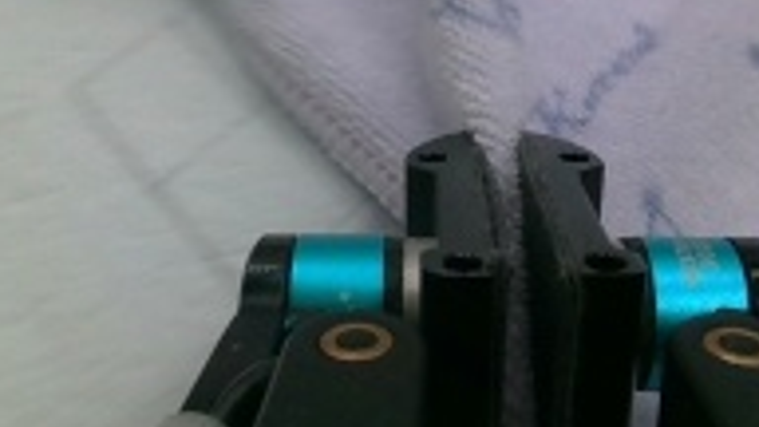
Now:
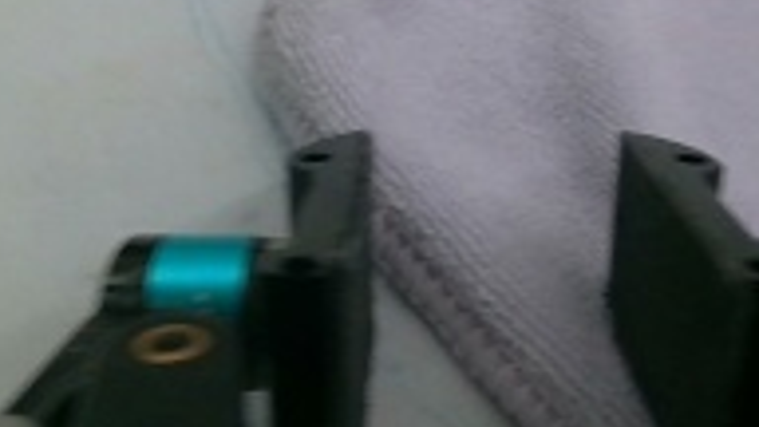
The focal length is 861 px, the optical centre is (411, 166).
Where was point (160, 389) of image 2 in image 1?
on the gripper
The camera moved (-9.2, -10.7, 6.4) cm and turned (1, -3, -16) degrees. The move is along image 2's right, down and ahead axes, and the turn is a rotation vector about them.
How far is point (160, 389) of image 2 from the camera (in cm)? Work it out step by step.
Same point in image 1: it moves with the camera, so can't triangulate
Depth ≈ 6.4 cm
